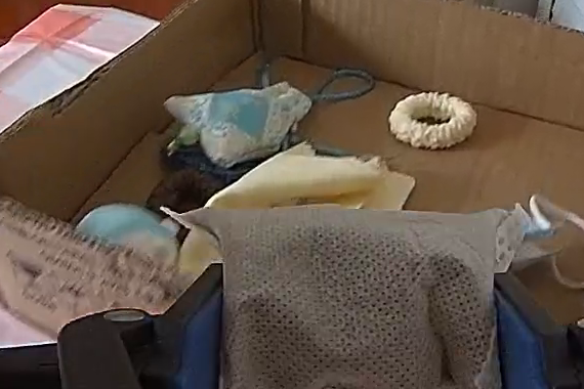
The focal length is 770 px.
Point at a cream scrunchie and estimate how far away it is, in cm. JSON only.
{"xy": [432, 118], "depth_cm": 43.8}
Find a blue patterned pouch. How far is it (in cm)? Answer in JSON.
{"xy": [241, 121], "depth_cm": 37.6}
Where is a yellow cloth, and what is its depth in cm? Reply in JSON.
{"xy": [314, 184], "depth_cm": 35.4}
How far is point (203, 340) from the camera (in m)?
0.106
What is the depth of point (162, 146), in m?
0.390
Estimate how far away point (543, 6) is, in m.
1.071
